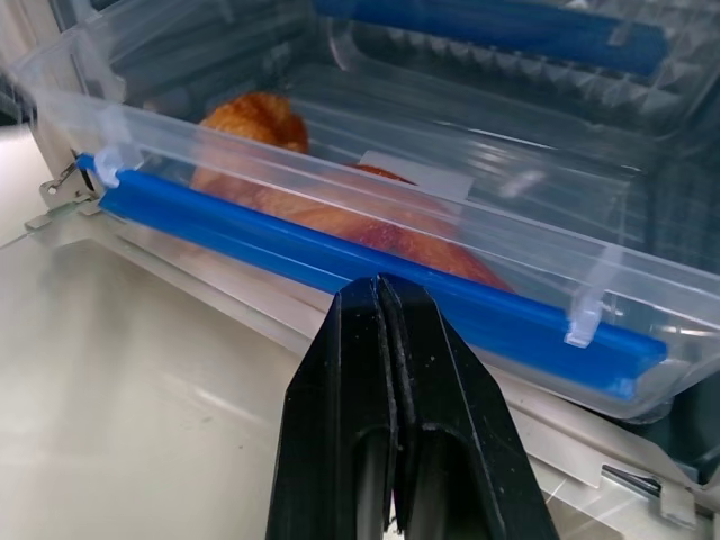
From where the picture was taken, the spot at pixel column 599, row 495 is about 4.8 inches away.
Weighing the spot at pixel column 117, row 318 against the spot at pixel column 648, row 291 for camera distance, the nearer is the spot at pixel column 648, row 291.
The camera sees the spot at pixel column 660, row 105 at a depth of 9.4 inches.
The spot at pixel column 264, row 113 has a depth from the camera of 8.2 inches.
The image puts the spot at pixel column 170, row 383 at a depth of 7.3 inches.
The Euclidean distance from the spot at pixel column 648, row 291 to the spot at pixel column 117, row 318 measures 8.2 inches.
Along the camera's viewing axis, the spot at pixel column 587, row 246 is 3.4 inches out.
